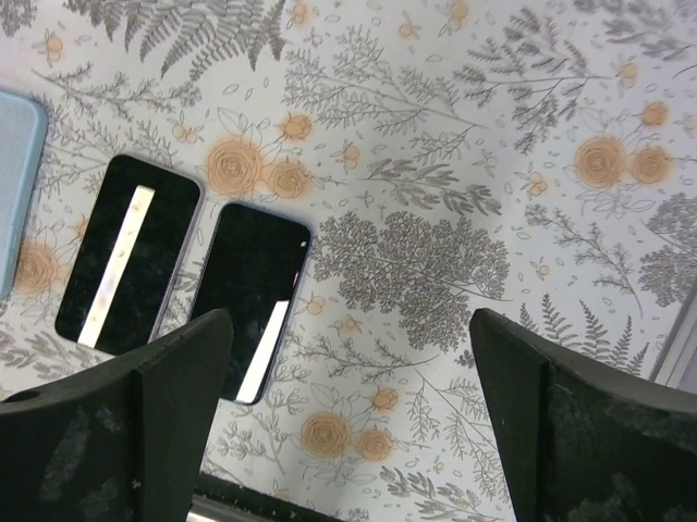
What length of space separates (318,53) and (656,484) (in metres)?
0.32

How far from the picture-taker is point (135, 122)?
1.022 feet

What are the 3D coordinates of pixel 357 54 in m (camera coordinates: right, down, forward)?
(0.004, -0.156, 0.313)

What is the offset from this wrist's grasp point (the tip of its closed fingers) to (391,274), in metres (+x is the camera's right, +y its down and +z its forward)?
(0.032, -0.012, 0.181)

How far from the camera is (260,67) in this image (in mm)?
311

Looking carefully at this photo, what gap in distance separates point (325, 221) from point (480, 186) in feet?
0.40

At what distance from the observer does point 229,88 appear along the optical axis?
1.023 ft

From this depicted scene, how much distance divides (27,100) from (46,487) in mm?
342

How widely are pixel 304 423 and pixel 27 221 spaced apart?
0.855ft

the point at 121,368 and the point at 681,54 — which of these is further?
the point at 681,54

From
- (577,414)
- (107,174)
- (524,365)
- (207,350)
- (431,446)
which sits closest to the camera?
(577,414)

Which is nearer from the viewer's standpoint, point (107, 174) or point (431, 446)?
point (107, 174)

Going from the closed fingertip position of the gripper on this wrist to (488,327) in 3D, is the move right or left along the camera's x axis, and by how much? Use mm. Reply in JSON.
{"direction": "right", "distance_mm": 44}

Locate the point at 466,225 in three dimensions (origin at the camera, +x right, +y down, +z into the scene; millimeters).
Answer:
(88, -31, 329)

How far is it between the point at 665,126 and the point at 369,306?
26.9 cm

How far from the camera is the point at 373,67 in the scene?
0.31 m

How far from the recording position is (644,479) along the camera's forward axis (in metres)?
0.06

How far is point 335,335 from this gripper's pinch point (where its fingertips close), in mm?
187

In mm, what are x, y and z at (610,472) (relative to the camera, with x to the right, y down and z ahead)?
(42, 34, 69)

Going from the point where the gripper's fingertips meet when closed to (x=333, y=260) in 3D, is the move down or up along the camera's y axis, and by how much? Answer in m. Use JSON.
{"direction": "up", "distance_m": 0.023}

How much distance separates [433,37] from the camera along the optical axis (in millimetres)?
314

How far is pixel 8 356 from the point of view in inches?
12.79

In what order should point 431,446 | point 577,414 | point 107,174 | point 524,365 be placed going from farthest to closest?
point 431,446, point 107,174, point 524,365, point 577,414

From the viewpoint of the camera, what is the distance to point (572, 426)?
3.20 inches

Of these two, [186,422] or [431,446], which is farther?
[431,446]

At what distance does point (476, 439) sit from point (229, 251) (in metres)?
0.25

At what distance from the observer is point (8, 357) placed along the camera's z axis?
1.066 ft
